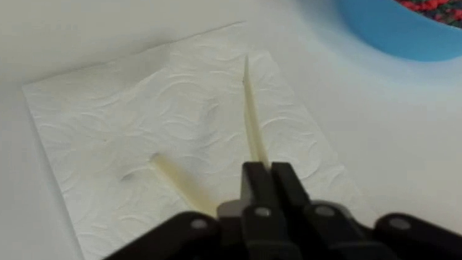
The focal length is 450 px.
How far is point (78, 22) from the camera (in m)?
0.34
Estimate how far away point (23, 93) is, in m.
0.31
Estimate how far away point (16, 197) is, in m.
0.28
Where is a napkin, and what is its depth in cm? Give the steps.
Position in the image: (105, 134)
Edge pixels: (58, 187), (311, 116)
Apparent span = √((311 − 58)² + (187 − 116)²) = 263 px
Real span ≈ 18.0 cm
Distance = focal length × real span ÷ apparent span = 450 × 18.0 ÷ 263 = 30.8 cm
